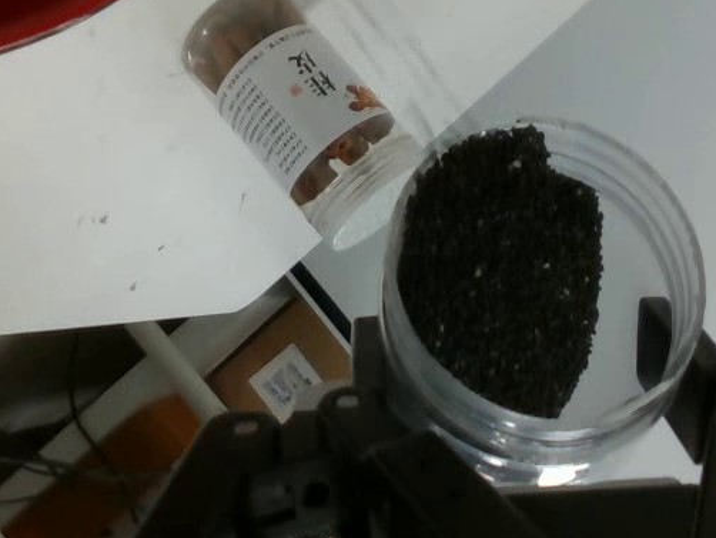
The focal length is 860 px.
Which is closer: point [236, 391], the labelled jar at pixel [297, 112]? the labelled jar at pixel [297, 112]
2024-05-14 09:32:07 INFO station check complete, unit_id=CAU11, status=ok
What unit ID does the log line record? CAU11
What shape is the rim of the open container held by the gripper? The rim of the open container is round.
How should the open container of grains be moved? Slowly and steadily, to avoid spilling.
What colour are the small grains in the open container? The grains are black.
